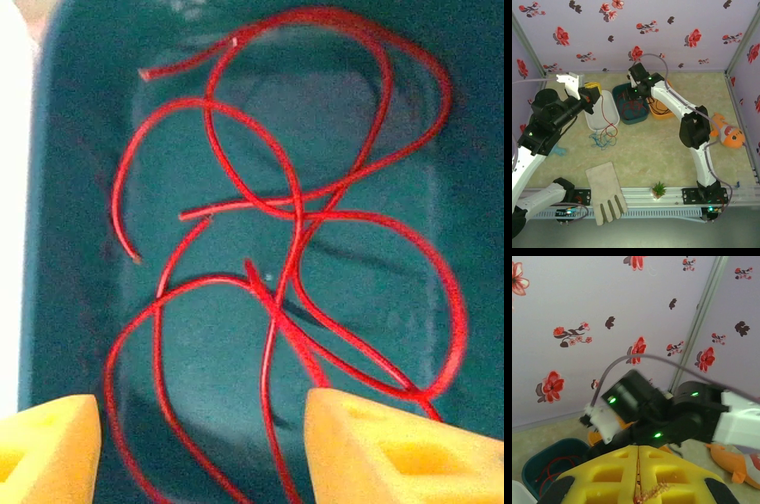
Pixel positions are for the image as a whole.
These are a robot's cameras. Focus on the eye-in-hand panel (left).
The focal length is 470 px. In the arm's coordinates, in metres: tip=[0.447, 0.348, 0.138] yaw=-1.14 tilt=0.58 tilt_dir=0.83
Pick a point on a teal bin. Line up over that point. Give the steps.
Teal bin: at (53, 245)
Going straight down, the gripper lands at: (267, 339)
Error right in the picture ≈ -0.073 m
Error up in the picture ≈ 0.042 m
Picture right, in the arm's axes = (cos(yaw), sin(yaw)) = (cos(-1.14), sin(-1.14)) = (0.418, -0.909)
Picture up, in the arm's axes = (-sin(yaw), cos(yaw)) = (0.909, 0.418)
Move = error right × picture right + error up × picture up = -0.073 × (0.418, -0.909) + 0.042 × (0.909, 0.418) = (0.008, 0.084) m
New position = tip + move = (0.447, 0.348) + (0.008, 0.084) = (0.455, 0.432) m
Length of the move = √(0.008² + 0.084²) = 0.084 m
Lined up to begin with (within 0.02 m)? 0.084 ≥ 0.02, so no
